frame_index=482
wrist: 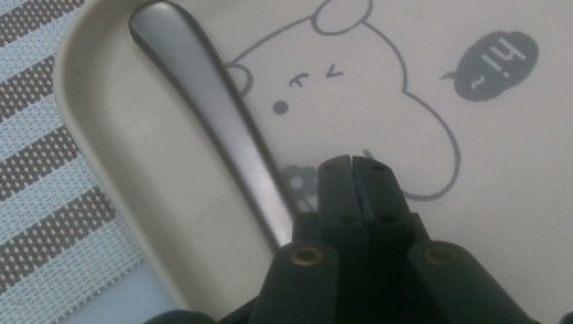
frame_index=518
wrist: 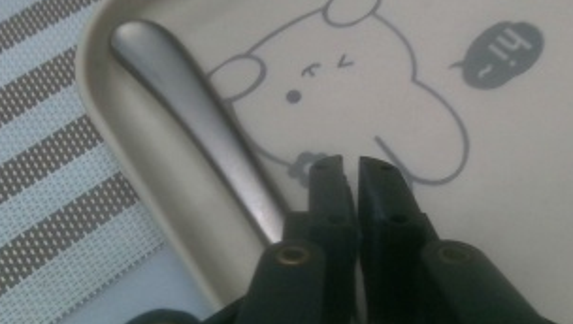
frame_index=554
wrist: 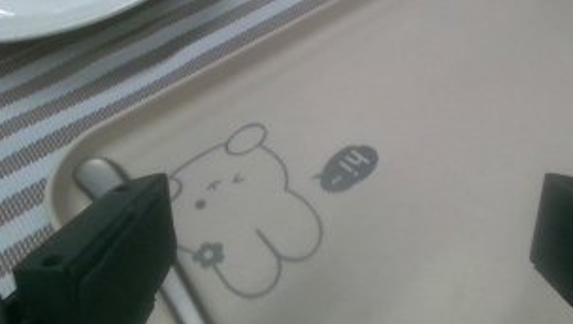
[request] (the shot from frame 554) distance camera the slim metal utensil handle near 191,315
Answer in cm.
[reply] About 15.5 cm.
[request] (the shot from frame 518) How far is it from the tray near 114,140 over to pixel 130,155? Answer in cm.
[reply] About 0.6 cm.
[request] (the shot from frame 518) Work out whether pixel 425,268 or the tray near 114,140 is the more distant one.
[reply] The tray near 114,140.
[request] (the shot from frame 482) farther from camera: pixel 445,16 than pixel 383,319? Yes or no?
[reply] Yes.
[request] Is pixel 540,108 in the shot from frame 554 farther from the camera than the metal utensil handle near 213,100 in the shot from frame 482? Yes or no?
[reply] Yes.
